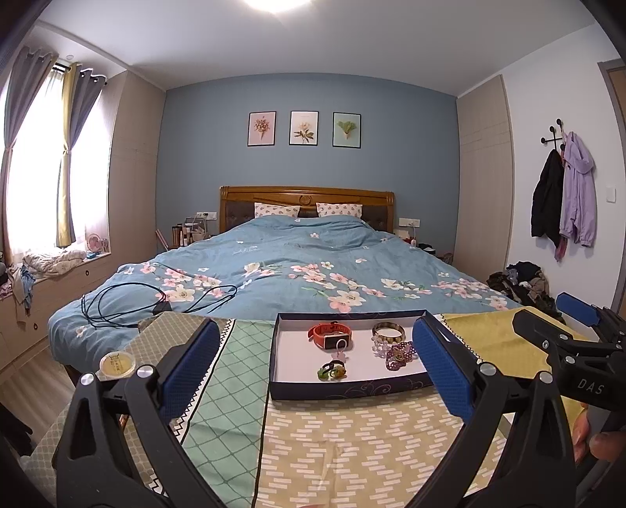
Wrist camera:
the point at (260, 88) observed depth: 2.19 m
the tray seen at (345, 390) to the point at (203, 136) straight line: 2.83 m
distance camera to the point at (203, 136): 2.29 m
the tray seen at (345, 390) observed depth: 0.25 m
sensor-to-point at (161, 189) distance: 2.40 m
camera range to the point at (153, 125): 2.08 m
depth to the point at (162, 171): 2.36 m
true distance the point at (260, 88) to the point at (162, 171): 1.50 m
